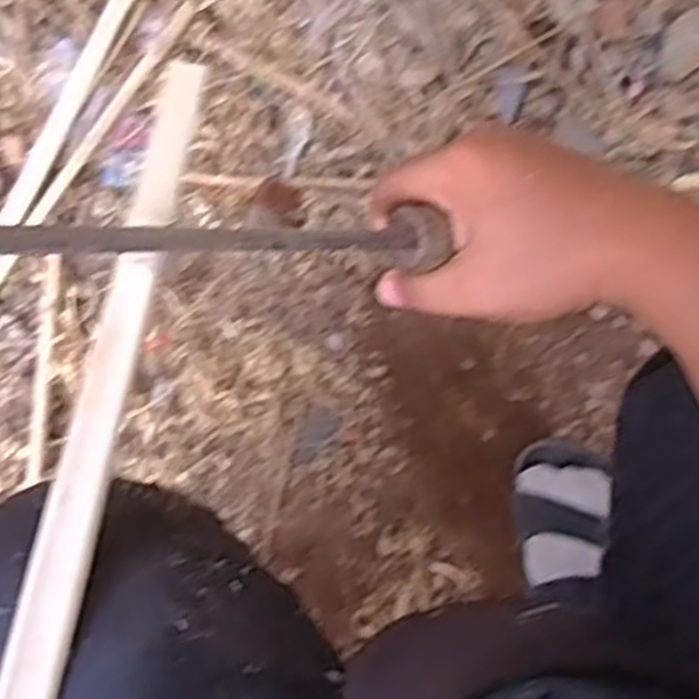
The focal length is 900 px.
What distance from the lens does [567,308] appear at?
0.395m

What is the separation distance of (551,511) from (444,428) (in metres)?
0.115

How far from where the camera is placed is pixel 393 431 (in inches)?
32.48

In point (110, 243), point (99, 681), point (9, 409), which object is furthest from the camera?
point (9, 409)

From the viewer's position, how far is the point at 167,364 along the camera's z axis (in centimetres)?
81.9

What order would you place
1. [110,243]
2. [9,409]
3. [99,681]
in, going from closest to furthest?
[110,243] → [99,681] → [9,409]

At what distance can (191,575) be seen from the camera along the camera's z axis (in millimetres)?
438

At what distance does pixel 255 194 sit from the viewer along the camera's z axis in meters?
0.845

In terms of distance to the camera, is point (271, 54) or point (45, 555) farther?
point (271, 54)

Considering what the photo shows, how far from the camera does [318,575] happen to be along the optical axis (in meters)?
0.792

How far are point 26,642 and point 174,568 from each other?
73 millimetres

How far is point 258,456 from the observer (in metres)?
0.816

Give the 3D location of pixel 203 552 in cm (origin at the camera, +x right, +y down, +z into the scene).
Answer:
(-7.2, 9.7, 45.1)

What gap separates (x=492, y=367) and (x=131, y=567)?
1.615 ft

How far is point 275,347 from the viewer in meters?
0.835

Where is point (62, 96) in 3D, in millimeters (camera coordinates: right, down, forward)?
(-282, -248, 840)

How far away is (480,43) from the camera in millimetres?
908

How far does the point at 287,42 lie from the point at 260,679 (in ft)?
2.079

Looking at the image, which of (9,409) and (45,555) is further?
(9,409)

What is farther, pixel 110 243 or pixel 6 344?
pixel 6 344

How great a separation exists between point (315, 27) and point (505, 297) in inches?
22.69

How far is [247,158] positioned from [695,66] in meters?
0.483

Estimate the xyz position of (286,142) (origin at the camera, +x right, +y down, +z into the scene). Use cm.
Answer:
(-6.3, -20.6, 87.0)
